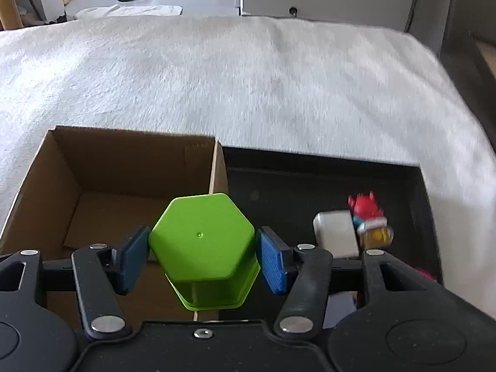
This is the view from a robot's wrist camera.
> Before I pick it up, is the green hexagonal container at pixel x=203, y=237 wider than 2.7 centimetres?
Yes.
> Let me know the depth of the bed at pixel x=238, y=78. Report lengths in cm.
48.5
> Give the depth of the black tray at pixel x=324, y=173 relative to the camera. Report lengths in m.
0.334
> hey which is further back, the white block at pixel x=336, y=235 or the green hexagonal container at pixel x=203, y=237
white block
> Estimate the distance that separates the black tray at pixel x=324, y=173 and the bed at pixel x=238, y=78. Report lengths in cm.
22.0
